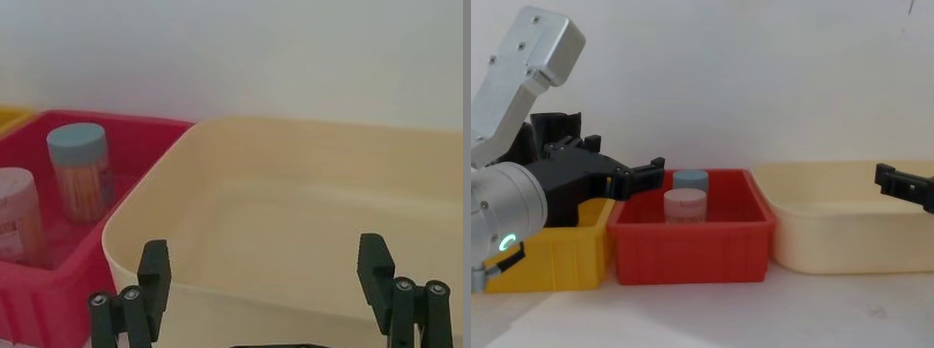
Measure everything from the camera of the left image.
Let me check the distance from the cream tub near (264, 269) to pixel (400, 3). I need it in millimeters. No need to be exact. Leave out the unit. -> 251
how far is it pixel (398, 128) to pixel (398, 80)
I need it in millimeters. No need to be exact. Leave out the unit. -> 44
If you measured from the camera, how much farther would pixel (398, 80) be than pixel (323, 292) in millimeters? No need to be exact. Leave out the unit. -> 57
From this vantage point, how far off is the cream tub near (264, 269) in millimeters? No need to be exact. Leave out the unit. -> 374
